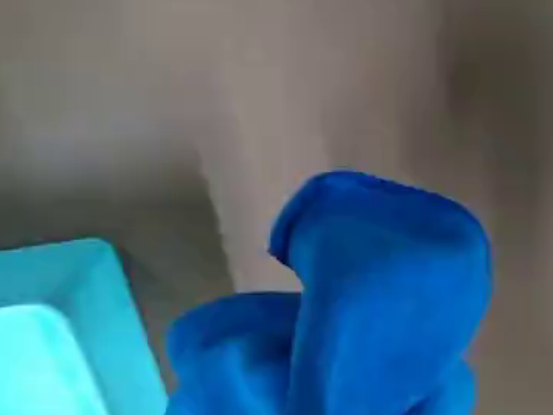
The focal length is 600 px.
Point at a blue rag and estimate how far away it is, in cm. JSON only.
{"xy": [351, 365], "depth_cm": 16.0}
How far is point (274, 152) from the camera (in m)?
0.364
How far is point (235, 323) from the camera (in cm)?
18.8
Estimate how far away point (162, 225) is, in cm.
38.5
